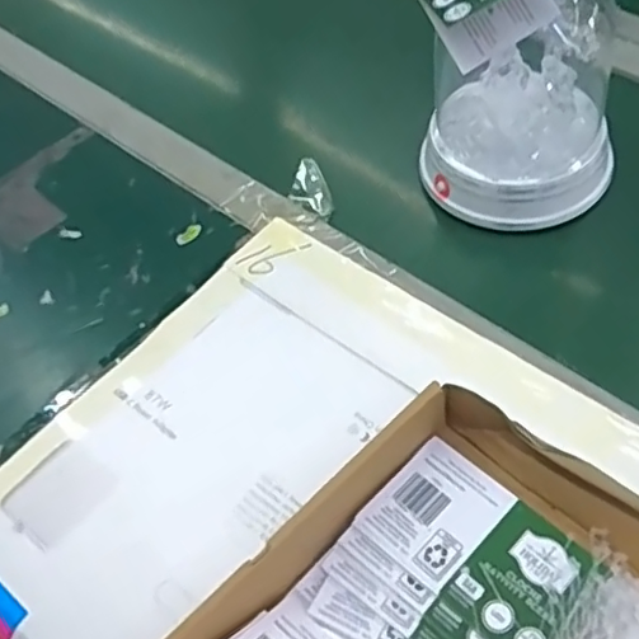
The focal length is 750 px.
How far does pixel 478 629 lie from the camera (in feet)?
1.250

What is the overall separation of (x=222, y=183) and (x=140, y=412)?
0.221 meters

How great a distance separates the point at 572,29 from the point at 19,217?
46.5 cm

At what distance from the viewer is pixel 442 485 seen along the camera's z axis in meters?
0.433

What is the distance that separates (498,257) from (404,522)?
11.17 inches

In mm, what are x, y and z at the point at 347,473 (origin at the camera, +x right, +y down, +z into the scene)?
(16, 84, 410)

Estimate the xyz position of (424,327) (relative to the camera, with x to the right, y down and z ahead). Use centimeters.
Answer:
(7.3, 0.5, 50.8)

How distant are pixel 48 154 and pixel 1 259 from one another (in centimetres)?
13.2

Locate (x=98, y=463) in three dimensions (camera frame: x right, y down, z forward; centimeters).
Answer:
(-14.4, 9.4, 50.6)

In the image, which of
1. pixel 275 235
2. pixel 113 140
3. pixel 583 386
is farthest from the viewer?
pixel 113 140

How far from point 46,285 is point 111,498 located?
7.75 inches

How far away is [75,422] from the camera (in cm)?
52.7

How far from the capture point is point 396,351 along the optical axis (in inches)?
19.78

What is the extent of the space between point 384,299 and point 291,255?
92 mm

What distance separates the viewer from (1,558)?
0.475 m

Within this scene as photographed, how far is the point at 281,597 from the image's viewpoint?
42.0 cm

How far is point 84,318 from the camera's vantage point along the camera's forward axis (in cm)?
58.6

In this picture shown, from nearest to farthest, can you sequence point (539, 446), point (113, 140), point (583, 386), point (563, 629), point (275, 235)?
1. point (563, 629)
2. point (539, 446)
3. point (583, 386)
4. point (275, 235)
5. point (113, 140)

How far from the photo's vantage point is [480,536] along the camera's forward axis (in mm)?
409

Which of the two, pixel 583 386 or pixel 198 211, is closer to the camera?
pixel 583 386

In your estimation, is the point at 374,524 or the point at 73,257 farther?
the point at 73,257

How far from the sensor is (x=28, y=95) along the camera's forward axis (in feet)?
2.511
